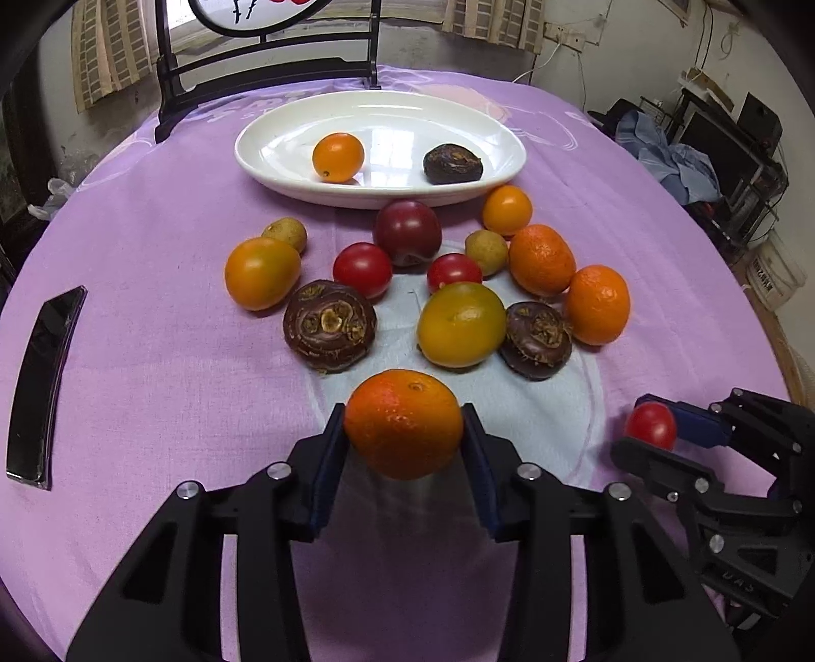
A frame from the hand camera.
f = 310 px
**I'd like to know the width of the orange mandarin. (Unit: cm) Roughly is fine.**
4

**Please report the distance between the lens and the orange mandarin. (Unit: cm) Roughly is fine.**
10

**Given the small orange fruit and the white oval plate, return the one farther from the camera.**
white oval plate

